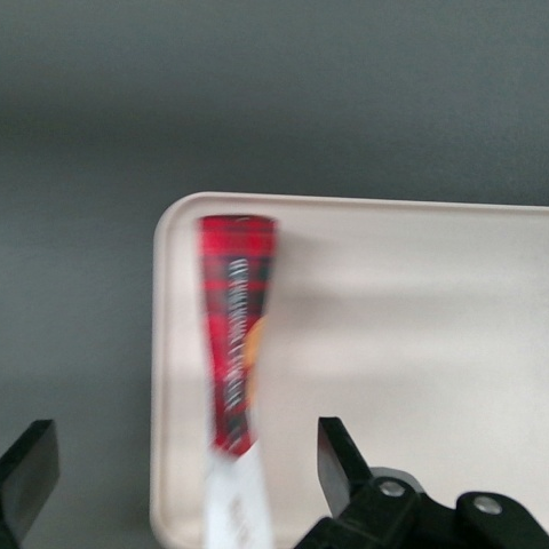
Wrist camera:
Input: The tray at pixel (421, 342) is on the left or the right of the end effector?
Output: Horizontally, the tray at pixel (421, 342) is offset from the gripper to the right.
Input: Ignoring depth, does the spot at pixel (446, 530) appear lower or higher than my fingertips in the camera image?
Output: The spot at pixel (446, 530) is lower in the camera image.
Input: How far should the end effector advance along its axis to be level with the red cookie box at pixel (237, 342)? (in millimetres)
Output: The gripper's remaining advance to be level with the red cookie box at pixel (237, 342) is 91 mm.
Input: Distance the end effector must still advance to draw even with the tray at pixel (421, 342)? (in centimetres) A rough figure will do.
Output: The along-axis distance from the fingertips to the tray at pixel (421, 342) works out to 17 cm.
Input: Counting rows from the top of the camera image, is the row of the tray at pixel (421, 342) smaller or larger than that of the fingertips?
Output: The row number is smaller for the tray at pixel (421, 342).
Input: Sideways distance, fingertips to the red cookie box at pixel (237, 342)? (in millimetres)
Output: The side-to-side move that centers the gripper on the red cookie box at pixel (237, 342) is 24 mm to the right.
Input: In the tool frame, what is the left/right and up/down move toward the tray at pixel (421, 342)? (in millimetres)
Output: In the gripper's frame, pointing the fingers straight at the tray at pixel (421, 342) calls for a shift of 170 mm to the right and 24 mm down.
